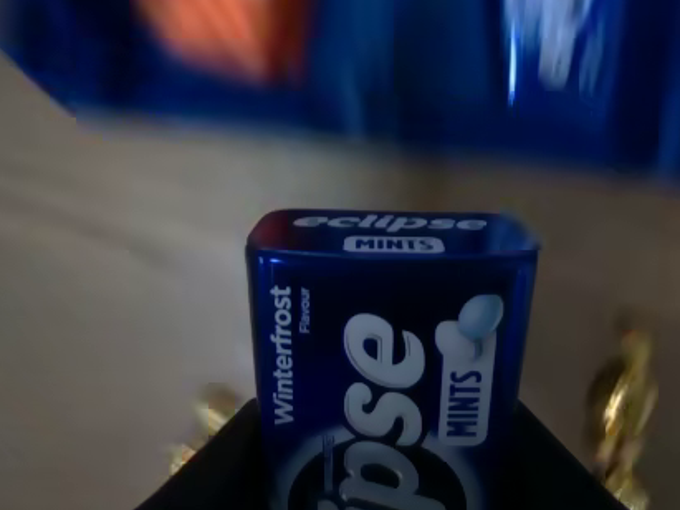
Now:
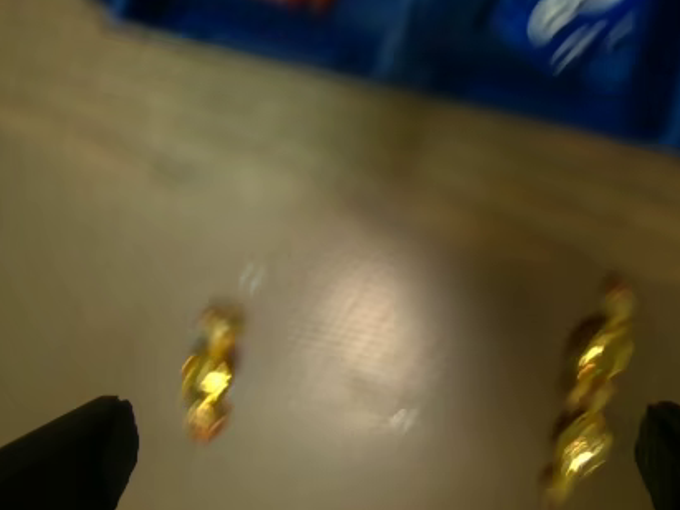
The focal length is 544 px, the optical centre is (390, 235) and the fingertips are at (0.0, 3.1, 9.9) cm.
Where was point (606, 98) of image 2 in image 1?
[592, 128]
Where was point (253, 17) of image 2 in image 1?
[221, 90]
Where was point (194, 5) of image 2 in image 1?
[158, 84]
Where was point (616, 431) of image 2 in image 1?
[654, 486]
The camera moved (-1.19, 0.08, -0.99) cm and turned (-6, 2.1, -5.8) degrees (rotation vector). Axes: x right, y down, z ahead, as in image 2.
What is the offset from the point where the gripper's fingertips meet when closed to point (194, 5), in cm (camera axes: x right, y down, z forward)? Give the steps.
In image 1: (158, 84)
Lens distortion: small
Corrected for the turn = (158, 84) rotated by (6, -2.1, 5.8) degrees = (145, -8)
Shift in x = 145 - 194 = -49 px
Pixels from centre = 145 - 390 = -245 px
Depth = (focal length × move right - pixels from centre × move ahead) / shift = (544 × (-1.19) - (-245) × (-0.99)) / (-49) = (-647.36 - 242.55) / (-49) = -889.91 / (-49) = 18.2 cm
Right of the camera = (x - centre x) × depth / focal length = (194 - 390) × 18.2 / 544 = -6.6 cm
Down from the camera = (y - centre y) × depth / focal length = (5 - 235) × 18.2 / 544 = -7.7 cm
From the fingertips = (right, down, depth) - fingertips = (-6.6, -7.7, 18.2) - (0.0, 3.1, 9.9) = (-6.6, -10.8, 8.3) cm
Between the fingers? no
